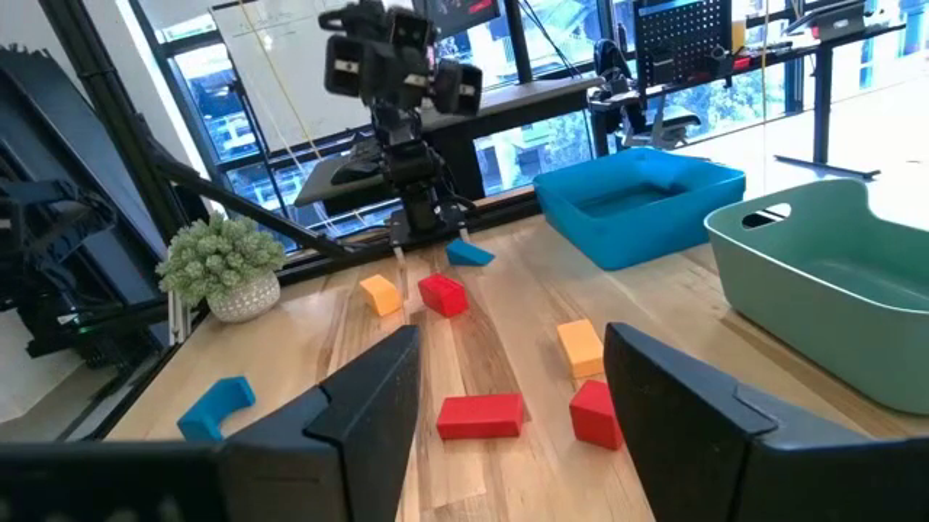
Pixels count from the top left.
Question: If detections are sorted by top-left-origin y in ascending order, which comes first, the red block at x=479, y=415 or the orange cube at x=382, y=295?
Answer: the orange cube

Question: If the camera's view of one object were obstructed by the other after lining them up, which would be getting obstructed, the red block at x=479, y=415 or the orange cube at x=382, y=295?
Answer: the orange cube

